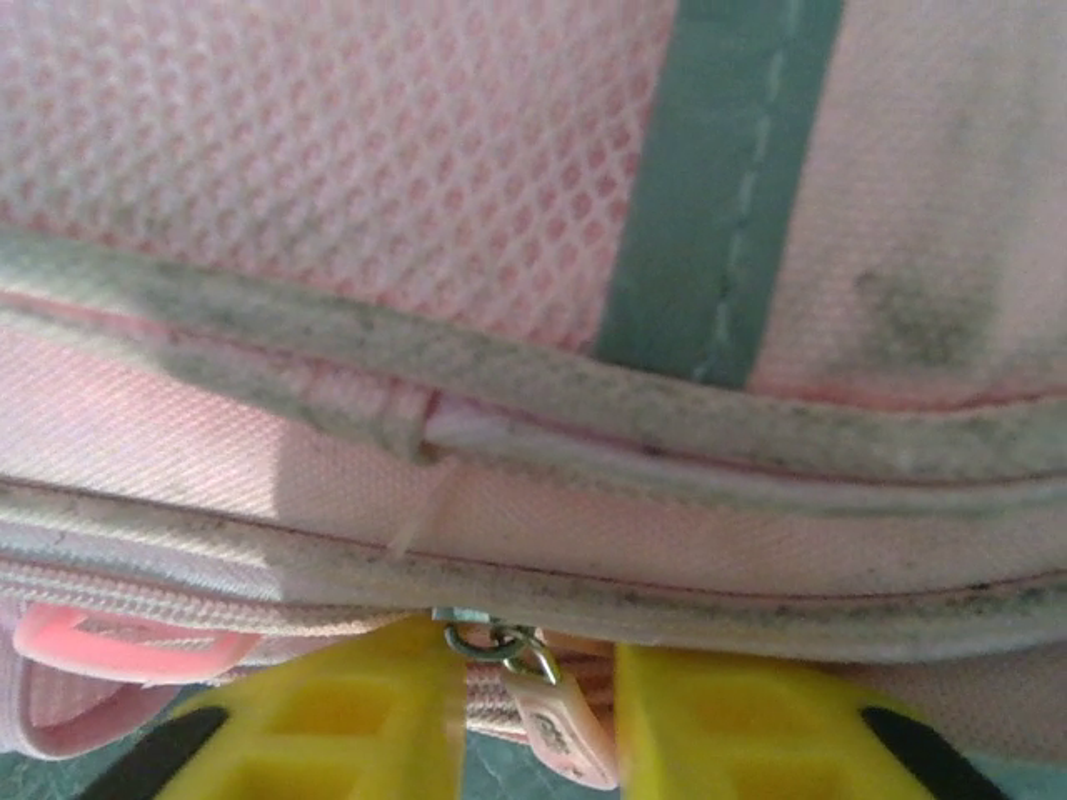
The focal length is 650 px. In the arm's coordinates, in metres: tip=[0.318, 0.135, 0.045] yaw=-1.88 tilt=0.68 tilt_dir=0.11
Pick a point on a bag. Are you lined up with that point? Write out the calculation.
Bag: at (621, 320)
Spot straight below the gripper: (542, 639)
Gap right in the picture: about 0.020 m
Gap up in the picture: about 0.036 m
Picture right, in the arm's axes = (cos(yaw), sin(yaw)) = (cos(-1.88), sin(-1.88)) = (-0.304, -0.953)
Picture up, in the arm's axes = (-sin(yaw), cos(yaw)) = (0.953, -0.304)
Move = gap right * picture right + gap up * picture up = 0.020 * (-0.304, -0.953) + 0.036 * (0.953, -0.304) = (0.028, -0.030) m
New position = tip + move = (0.318, 0.135) + (0.028, -0.030) = (0.346, 0.105) m
Distance to move = sqrt(0.028^2 + (-0.030)^2) = 0.041 m
Lined up (within 0.02 m)? 0.041 >= 0.02, so no
